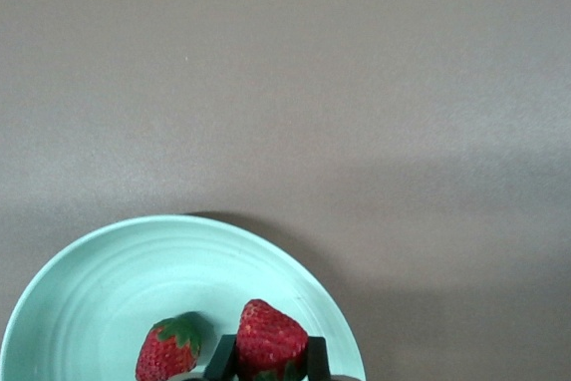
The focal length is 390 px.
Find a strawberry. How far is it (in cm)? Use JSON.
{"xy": [271, 342], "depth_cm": 14.1}
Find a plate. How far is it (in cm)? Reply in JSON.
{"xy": [84, 316], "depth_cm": 22.2}
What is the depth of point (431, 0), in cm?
19.5
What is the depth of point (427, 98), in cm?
20.1
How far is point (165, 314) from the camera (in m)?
0.221
